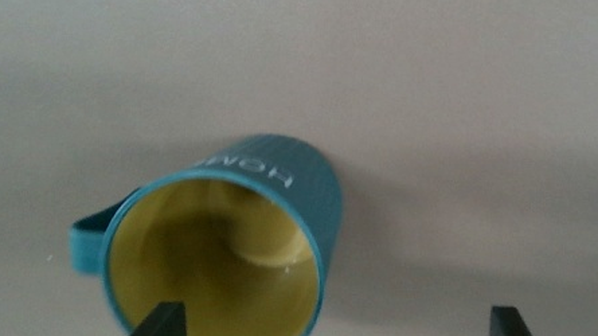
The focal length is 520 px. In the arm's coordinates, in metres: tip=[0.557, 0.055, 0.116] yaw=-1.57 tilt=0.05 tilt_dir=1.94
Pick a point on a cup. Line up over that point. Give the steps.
Cup: pixel (229, 237)
Where the gripper would land: (365, 209)
Offset right in the image ≈ -0.076 m
Offset up in the image ≈ -0.016 m
Image right, in the arm's axes = (cos(yaw), sin(yaw)) = (cos(-1.57), sin(-1.57)) = (0.001, -1.000)
Image up, in the arm's axes = (-sin(yaw), cos(yaw)) = (1.000, 0.001)
Move = offset right × image right + offset up × image up = -0.076 × (0.001, -1.000) + (-0.016) × (1.000, 0.001) = (-0.016, 0.076) m
New position = tip + move = (0.557, 0.055) + (-0.016, 0.076) = (0.541, 0.131) m
Distance to move = √((-0.016)² + 0.076²) = 0.078 m
Lined up before the move (within 0.02 m)? 0.078 ≥ 0.02, so no
